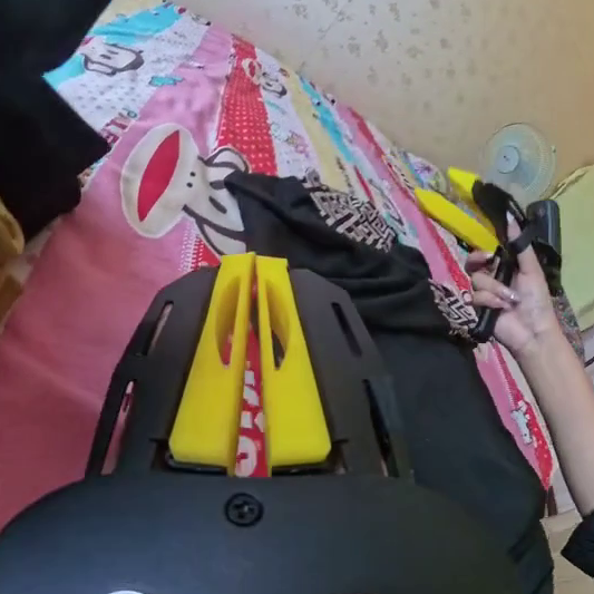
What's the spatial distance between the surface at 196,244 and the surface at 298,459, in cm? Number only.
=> 23.3
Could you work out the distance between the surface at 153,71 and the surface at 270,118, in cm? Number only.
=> 25.8
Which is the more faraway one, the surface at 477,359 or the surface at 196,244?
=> surface at 477,359
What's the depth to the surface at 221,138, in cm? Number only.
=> 39.9
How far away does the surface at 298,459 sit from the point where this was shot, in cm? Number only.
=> 6.5
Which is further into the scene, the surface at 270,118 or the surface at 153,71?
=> surface at 270,118
